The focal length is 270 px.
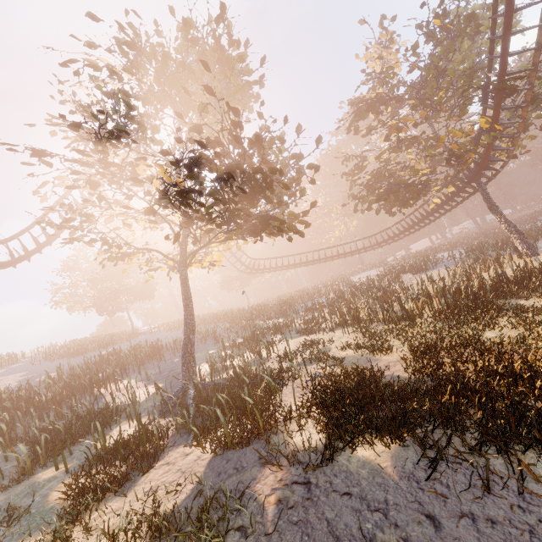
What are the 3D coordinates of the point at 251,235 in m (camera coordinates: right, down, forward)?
(-0.94, -1.66, 12.77)

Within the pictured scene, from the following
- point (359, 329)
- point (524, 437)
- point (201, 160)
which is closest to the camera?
point (524, 437)

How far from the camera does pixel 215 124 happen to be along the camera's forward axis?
1310cm

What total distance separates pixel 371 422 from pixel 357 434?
0.43 m

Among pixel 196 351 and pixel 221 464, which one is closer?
pixel 221 464

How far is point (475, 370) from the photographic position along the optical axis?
6359 mm

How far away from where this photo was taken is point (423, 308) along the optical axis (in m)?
14.2

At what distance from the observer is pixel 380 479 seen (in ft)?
14.6

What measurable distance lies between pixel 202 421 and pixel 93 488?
2864mm

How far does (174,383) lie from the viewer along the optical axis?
1330cm

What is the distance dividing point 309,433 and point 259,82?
16.4 metres

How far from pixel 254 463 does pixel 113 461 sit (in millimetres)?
4250

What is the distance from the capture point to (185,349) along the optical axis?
11219 millimetres

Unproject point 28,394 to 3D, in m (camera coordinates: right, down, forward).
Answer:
(-12.21, 6.20, 13.63)

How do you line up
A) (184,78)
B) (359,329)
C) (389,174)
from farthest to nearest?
(389,174) → (359,329) → (184,78)

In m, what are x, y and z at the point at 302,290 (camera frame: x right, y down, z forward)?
(4.94, 3.10, 42.16)

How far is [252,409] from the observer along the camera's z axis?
27.4 ft

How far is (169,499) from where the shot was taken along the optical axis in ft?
18.2

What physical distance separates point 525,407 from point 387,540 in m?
3.22

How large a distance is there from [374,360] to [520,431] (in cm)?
521

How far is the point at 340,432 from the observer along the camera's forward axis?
561 cm

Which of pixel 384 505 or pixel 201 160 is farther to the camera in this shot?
pixel 201 160

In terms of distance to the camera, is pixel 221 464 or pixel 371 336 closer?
pixel 221 464
